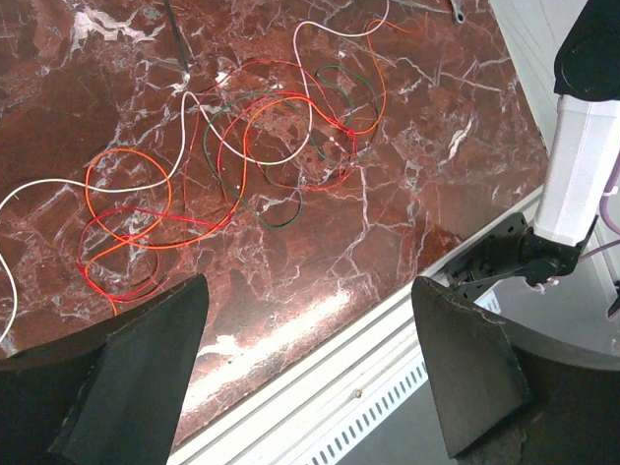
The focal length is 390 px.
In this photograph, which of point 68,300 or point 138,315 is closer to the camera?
point 138,315

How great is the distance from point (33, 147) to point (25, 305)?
0.140 meters

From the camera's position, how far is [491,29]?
2.142ft

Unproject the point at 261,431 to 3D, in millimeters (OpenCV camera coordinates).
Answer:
(-52, 214, 412)

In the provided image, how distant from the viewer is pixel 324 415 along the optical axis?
445 millimetres

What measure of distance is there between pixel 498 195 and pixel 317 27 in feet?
1.251

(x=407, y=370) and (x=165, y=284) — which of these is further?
(x=407, y=370)

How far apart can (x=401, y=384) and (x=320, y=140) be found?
0.330m

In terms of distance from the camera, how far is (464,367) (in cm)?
9.9

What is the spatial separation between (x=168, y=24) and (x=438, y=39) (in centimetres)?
40.3

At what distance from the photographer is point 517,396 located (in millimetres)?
73

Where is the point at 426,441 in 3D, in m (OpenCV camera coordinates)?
(0.154, 0.277, 0.504)

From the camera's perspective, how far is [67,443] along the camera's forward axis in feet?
0.223

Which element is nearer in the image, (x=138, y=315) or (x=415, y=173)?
(x=138, y=315)

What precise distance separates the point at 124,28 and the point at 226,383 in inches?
14.96

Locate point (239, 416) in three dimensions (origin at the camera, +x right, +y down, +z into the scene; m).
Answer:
(-0.074, 0.194, 0.403)

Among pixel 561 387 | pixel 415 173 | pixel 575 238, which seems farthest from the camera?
pixel 415 173

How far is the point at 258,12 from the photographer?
0.457 meters

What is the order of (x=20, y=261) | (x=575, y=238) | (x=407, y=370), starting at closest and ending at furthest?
(x=20, y=261) → (x=575, y=238) → (x=407, y=370)

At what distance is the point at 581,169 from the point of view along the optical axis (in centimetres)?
36.6

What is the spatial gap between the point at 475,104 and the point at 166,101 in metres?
0.475

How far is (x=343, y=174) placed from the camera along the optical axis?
490mm

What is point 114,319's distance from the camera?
0.096m
